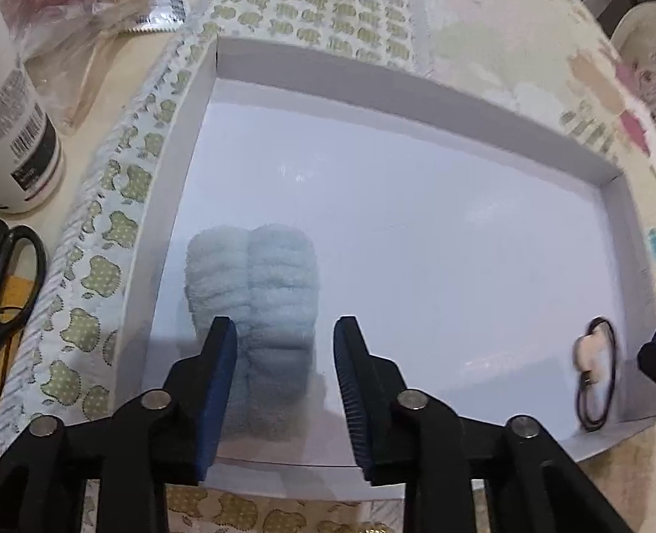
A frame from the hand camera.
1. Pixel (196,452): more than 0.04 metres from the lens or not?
yes
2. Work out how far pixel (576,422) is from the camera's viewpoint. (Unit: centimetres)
19.7 centimetres
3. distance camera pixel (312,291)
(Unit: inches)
5.4 inches
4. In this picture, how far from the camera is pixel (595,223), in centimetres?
25.7 centimetres
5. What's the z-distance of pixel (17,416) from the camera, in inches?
4.5 inches
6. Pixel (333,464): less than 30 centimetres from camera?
yes
